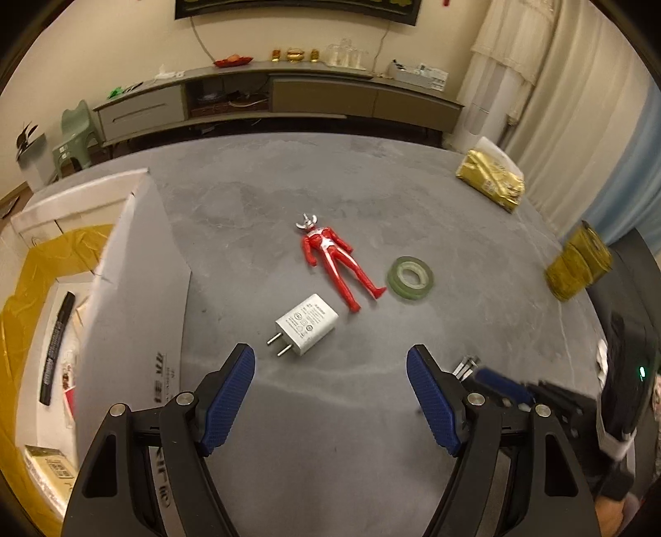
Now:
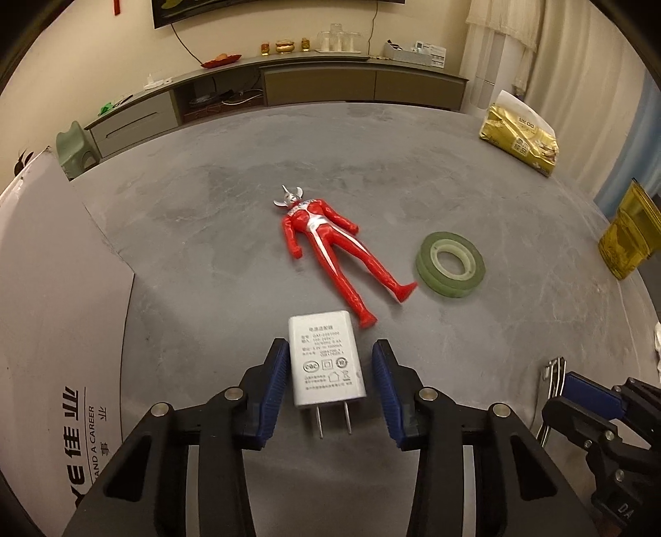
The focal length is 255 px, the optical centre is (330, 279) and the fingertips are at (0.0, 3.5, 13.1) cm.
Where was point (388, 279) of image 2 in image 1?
[369, 284]
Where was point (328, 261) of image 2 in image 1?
[333, 270]
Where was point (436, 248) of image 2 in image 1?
[402, 266]
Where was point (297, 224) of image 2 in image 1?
[313, 243]
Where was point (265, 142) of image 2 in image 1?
[282, 167]
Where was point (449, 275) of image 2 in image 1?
[409, 285]
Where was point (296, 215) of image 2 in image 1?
[313, 237]
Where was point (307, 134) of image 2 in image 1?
[317, 166]
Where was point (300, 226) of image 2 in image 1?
[315, 245]
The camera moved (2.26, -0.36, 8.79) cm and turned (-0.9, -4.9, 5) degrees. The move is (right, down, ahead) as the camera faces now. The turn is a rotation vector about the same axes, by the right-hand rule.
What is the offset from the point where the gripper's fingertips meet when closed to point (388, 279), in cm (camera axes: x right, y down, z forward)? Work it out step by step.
In image 1: (369, 284)
Lens distortion: small
With the camera's turn undone = (369, 284) rotated by (0.9, 4.9, -5) degrees = (392, 276)
Shift in x = 392 − 388 = 4 px, too small to triangulate
Depth by eye ≈ 14.2 cm
Right of the camera = (x − centre x) × depth ÷ focal length = (388 − 330) × 14.2 ÷ 255 = 3.2 cm
Down from the camera = (y − centre y) × depth ÷ focal length = (279 − 279) × 14.2 ÷ 255 = 0.0 cm
Offset = (right, down, depth) − fingertips = (3.2, 0.0, 14.2) − (0.0, 3.5, 13.1) = (3.2, -3.5, 1.1) cm
If I closed now, would that point be between the fingertips? no
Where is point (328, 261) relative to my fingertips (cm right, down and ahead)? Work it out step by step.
In image 1: (333, 270)
Lens distortion: small
With the camera's turn undone = (333, 270) rotated by (0.9, 4.9, -5) degrees = (354, 265)
Shift in x = 354 − 328 = 26 px
Pixels from centre = 354 − 330 = 24 px
Depth = (focal length × move right − pixels from centre × move ahead) ÷ shift = (255 × 2.26 − 24 × 8.79) ÷ 26 = (576.3 − 210.96) ÷ 26 = 365.34 ÷ 26 = 14.1 cm
Right of the camera = (x − centre x) × depth ÷ focal length = (328 − 330) × 14.1 ÷ 255 = -0.1 cm
Down from the camera = (y − centre y) × depth ÷ focal length = (261 − 279) × 14.1 ÷ 255 = -1.0 cm
Offset = (right, down, depth) − fingertips = (-0.1, -1.0, 14.1) − (0.0, 3.5, 13.1) = (-0.1, -4.5, 1.0) cm
If I closed now, would that point be between the fingertips? no
